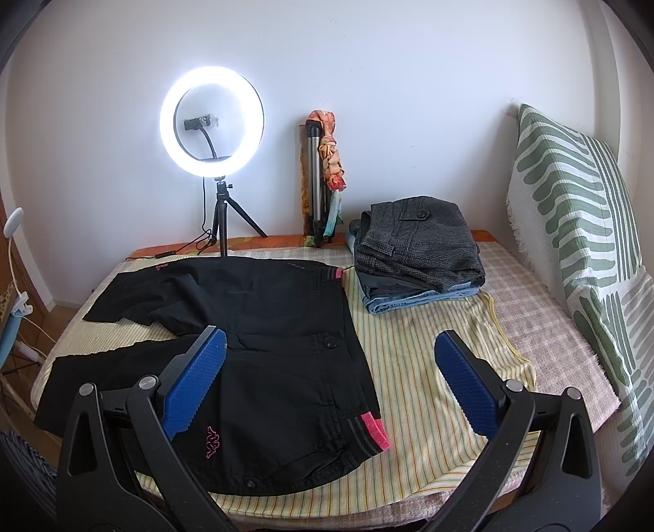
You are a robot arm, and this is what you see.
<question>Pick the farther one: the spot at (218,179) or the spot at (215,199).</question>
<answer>The spot at (215,199)</answer>
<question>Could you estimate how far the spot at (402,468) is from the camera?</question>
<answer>~7 in</answer>
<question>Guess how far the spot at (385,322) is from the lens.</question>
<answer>~15 in</answer>
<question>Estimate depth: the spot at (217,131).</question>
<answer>~19 in</answer>
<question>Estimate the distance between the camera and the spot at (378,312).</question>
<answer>~15 in</answer>
